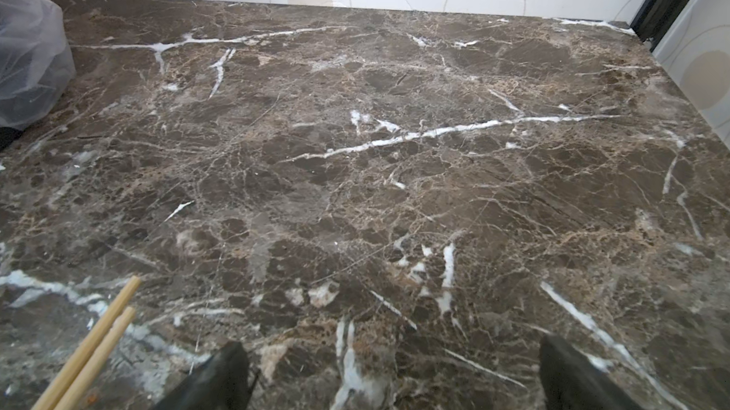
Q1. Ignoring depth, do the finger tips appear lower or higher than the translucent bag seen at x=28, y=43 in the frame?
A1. The finger tips are lower in the frame.

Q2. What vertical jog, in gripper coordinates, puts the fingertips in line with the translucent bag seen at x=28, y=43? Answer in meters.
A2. Shift 0.070 m up.

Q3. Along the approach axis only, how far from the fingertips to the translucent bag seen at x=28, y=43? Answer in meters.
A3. Still 0.168 m.

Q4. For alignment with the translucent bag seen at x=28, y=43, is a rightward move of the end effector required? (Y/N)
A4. N.

